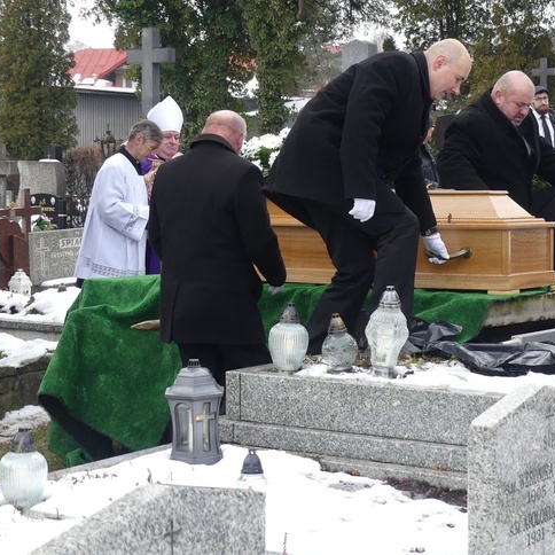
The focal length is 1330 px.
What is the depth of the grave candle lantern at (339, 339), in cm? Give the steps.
Opposite edges: (343, 320), (328, 371)
Actual span ~ 22.8 cm
Span in pixels = sqrt((343 - 328)**2 + (371 - 320)**2) = 53 px
Distance = focal length * actual span / span in pixels = 1330 * 22.8 / 53 = 572.2 cm
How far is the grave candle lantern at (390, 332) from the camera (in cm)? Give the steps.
Opposite edges: (397, 293), (373, 374)
Actual span ~ 35.5 cm
Span in pixels = sqrt((397 - 373)**2 + (374 - 293)**2) = 84 px
Distance = focal length * actual span / span in pixels = 1330 * 35.5 / 84 = 562.1 cm
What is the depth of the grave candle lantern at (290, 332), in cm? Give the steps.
Opposite edges: (289, 302), (288, 372)
Actual span ~ 30.1 cm
Span in pixels = sqrt((289 - 288)**2 + (372 - 302)**2) = 70 px
Distance = focal length * actual span / span in pixels = 1330 * 30.1 / 70 = 571.9 cm
